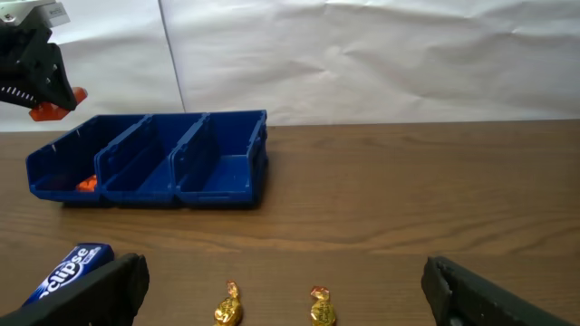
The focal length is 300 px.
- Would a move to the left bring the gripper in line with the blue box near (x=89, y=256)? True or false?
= true
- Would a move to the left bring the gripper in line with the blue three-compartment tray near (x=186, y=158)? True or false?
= true
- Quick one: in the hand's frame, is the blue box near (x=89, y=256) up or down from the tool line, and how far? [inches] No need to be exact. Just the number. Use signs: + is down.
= +6
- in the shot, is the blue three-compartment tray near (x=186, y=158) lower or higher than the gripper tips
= higher
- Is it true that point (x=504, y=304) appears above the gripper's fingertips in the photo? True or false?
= false
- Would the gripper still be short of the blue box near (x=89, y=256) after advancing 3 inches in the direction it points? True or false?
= true
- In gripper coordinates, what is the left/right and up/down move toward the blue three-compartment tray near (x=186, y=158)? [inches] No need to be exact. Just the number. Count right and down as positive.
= -5, +4
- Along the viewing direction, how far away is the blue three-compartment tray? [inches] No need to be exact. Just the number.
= 15
